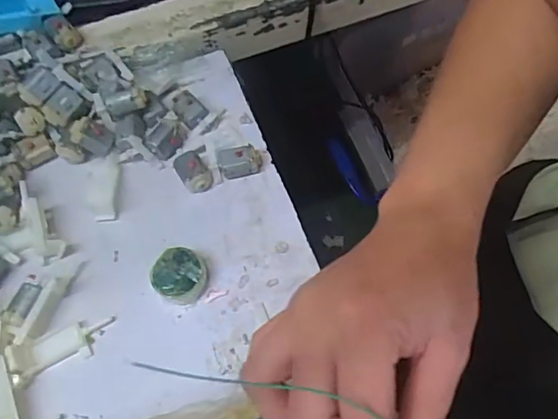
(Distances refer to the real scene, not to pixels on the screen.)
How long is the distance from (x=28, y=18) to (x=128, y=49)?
0.077 metres

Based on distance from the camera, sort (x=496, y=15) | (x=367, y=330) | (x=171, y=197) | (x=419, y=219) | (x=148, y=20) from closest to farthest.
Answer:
(x=367, y=330), (x=419, y=219), (x=496, y=15), (x=171, y=197), (x=148, y=20)

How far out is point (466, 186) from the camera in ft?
0.876

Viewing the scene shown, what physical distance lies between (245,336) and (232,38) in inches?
10.02

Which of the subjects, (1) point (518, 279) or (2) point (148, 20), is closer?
(1) point (518, 279)

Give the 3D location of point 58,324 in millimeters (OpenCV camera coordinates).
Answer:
(-138, 72, 337)

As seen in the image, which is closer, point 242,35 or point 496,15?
point 496,15

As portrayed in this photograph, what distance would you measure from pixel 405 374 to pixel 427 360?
0.012 meters

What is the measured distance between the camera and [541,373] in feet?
1.087

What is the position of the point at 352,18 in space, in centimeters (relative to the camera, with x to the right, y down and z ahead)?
(6.8, -17.5, 47.6)

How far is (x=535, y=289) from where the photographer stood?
0.362 m

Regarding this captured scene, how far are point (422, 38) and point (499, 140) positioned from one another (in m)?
0.650

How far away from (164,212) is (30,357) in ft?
0.395

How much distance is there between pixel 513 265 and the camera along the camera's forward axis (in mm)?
385

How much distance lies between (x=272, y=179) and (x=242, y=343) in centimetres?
11.8

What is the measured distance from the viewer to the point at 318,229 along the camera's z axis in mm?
1142

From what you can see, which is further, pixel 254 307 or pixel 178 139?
pixel 178 139

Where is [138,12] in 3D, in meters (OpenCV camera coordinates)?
(-0.114, -0.160, 0.431)

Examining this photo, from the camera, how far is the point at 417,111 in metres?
0.990

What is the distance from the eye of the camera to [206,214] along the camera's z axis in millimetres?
363

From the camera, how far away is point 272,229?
355 mm

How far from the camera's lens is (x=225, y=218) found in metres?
0.360

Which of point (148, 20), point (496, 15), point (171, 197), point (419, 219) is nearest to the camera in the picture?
point (419, 219)
